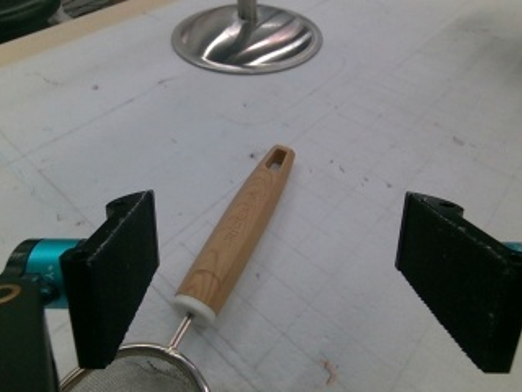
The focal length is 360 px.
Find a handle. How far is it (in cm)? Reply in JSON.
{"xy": [240, 232], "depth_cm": 17.9}
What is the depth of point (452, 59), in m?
0.33
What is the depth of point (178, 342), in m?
0.16
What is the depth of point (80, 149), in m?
0.25
